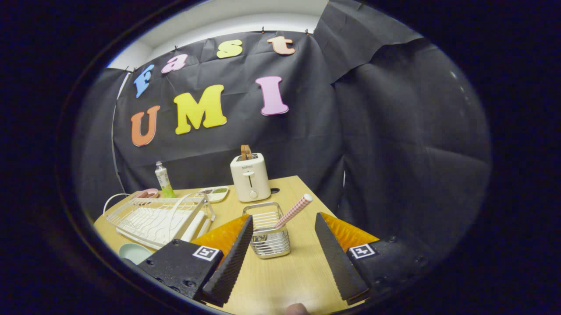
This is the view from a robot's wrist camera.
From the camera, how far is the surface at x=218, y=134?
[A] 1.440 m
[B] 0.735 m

B

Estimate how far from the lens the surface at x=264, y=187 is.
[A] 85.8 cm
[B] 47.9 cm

B

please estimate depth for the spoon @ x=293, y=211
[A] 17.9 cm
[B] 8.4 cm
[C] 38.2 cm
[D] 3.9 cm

A

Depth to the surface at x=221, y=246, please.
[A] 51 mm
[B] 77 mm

B

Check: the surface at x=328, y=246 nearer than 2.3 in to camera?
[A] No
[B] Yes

A

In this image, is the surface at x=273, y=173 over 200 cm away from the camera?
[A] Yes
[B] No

B

